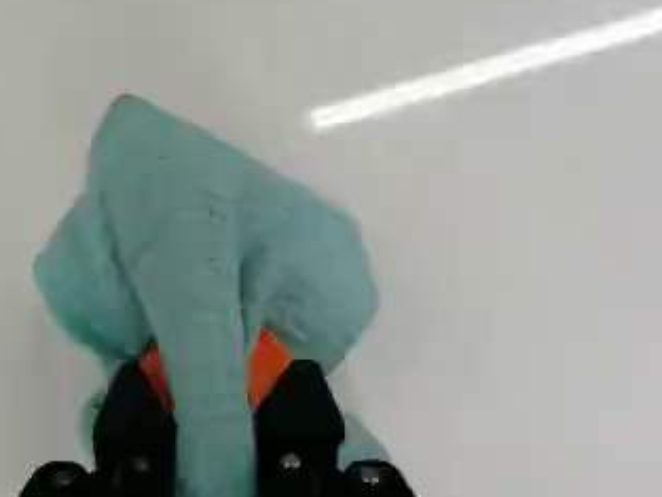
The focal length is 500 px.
**Question:** Which is closer to the camera if you compare point [123, 79] and point [244, 468]?
**Answer:** point [244, 468]

**Question:** What's the 3D distance point [123, 79] to point [531, 398]? Give it in centimetres.
**Answer:** 29.5

**Question:** Would you say point [191, 286] or point [474, 459] is farther from the camera?
**Answer:** point [474, 459]

**Question:** What distance separates point [531, 398] from the camera? Give it in centimetres.
**Answer:** 30.1

**Question:** Point [593, 373] or point [168, 335]: which one is farther away from the camera?
**Answer:** point [593, 373]

**Question:** What distance is there between point [593, 373] and point [168, 335]? Give it in centimetres.
**Answer:** 27.0

